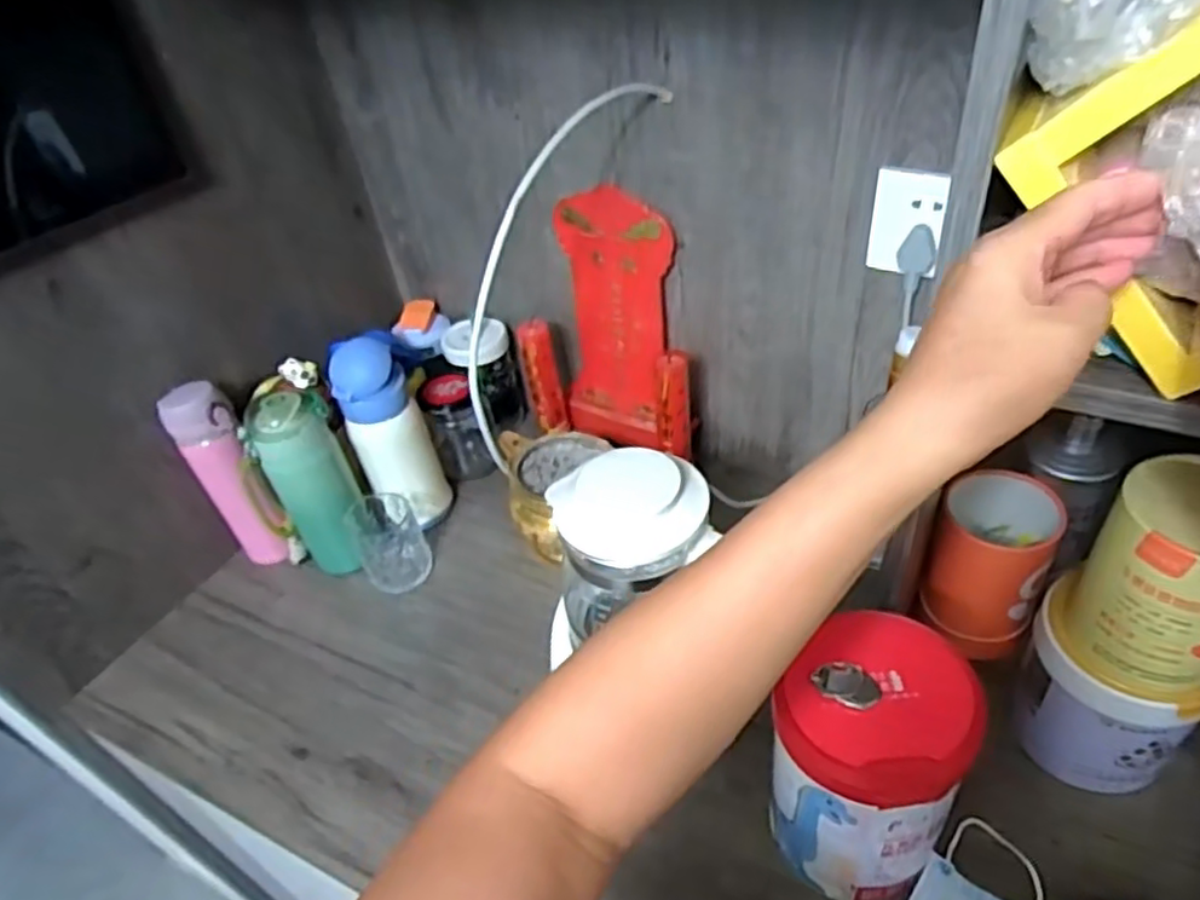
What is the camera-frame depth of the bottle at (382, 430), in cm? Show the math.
Edges: (349, 338), (427, 529)
Physical size across the view ≈ 21.8 cm
Size in the image = √((427 − 349)² + (529 − 338)²) = 206 px
Focal length ≈ 790 px
Depth = focal length × physical size / size in the image = 790 × 21.8 / 206 = 83.6 cm
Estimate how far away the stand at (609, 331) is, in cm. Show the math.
Edges: (608, 183), (616, 445)
Physical size across the view ≈ 28.4 cm
Size in the image = √((616 − 608)² + (445 − 183)²) = 262 px
Depth = focal length × physical size / size in the image = 790 × 28.4 / 262 = 85.6 cm
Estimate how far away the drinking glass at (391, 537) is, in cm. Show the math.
Edges: (380, 493), (406, 593)
Physical size across the view ≈ 11.1 cm
Size in the image = √((406 − 380)² + (593 − 493)²) = 103 px
Depth = focal length × physical size / size in the image = 790 × 11.1 / 103 = 85.1 cm
